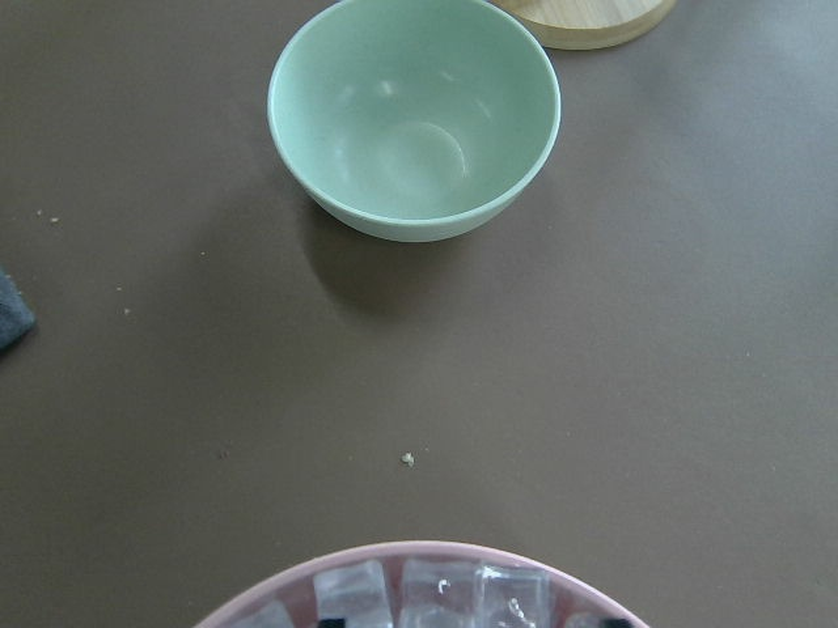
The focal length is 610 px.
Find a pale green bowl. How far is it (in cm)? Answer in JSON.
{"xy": [414, 110], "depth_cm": 32.5}
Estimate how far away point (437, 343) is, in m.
0.297
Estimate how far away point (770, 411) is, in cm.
28.8
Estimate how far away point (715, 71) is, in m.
0.357
